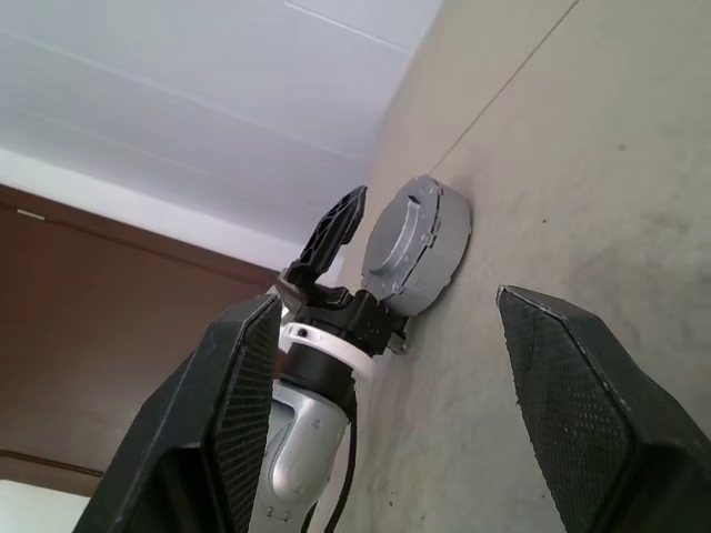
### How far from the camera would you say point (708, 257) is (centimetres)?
11.0 cm

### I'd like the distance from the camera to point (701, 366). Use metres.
0.102 m

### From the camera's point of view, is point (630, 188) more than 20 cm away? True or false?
false

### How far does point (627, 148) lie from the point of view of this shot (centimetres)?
15.2 cm

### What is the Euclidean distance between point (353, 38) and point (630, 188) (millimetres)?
737 mm

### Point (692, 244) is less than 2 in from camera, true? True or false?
false

